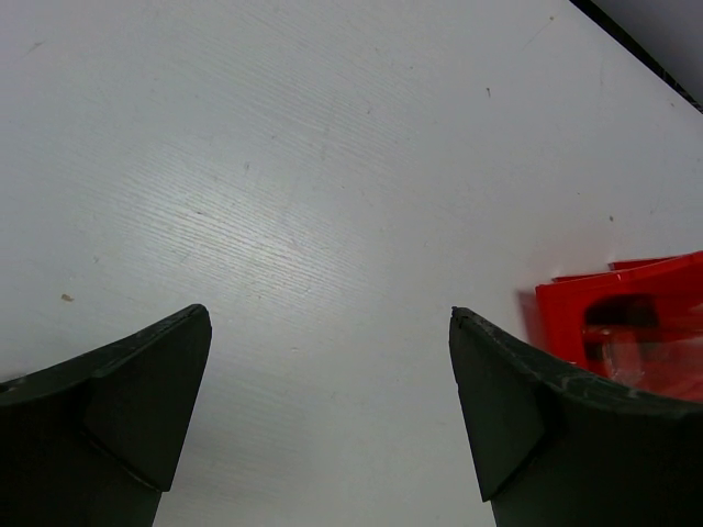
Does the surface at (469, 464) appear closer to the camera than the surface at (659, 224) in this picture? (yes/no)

Yes.

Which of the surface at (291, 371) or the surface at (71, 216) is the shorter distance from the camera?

The surface at (71, 216).

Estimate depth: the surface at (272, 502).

31.4 cm.

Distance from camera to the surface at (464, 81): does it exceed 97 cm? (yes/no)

No.

